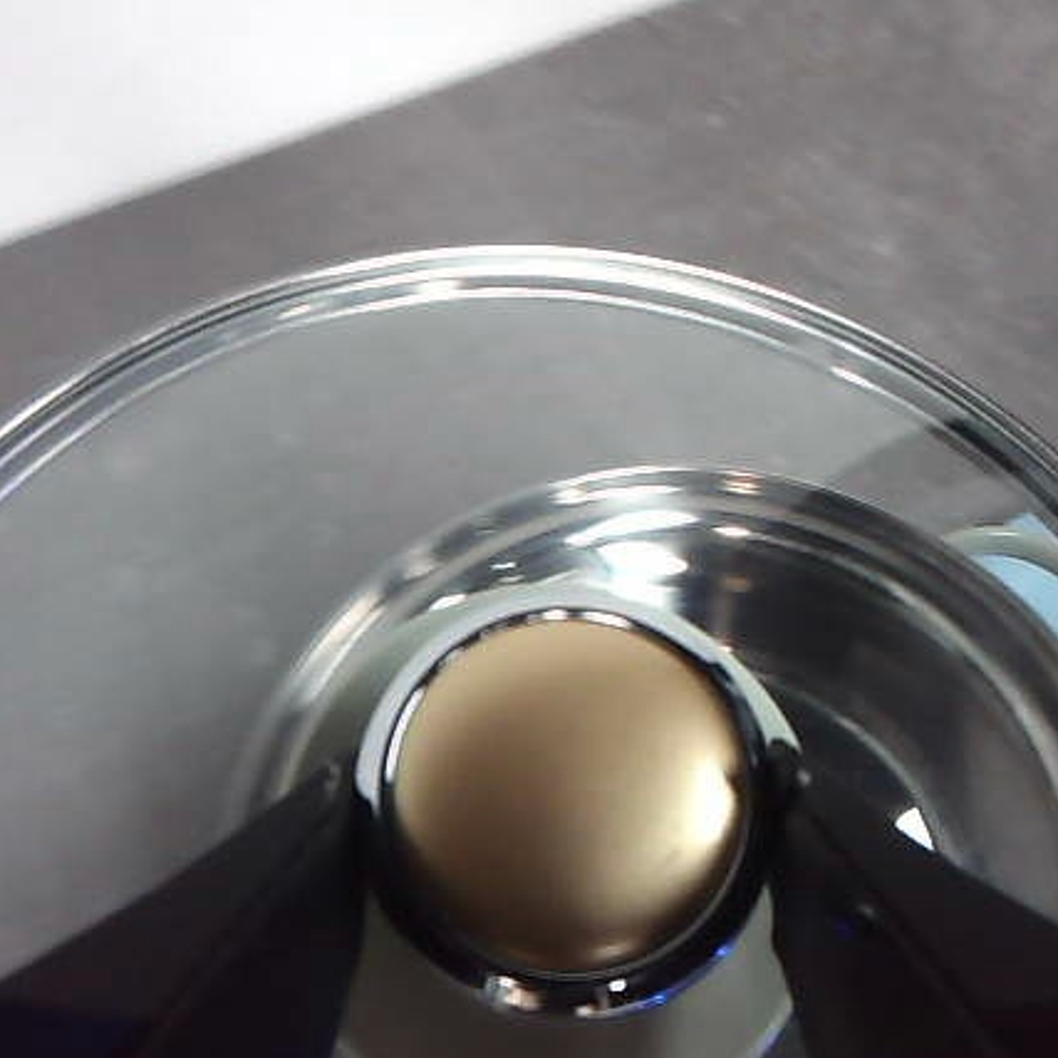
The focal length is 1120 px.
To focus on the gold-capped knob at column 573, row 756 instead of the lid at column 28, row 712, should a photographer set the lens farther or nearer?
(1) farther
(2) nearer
2
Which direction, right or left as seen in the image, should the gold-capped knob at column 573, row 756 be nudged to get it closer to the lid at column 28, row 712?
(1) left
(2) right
1
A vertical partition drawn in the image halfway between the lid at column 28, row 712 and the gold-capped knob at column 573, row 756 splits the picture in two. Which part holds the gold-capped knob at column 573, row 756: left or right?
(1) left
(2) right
2
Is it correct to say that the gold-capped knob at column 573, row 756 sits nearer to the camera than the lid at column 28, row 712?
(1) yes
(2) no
1
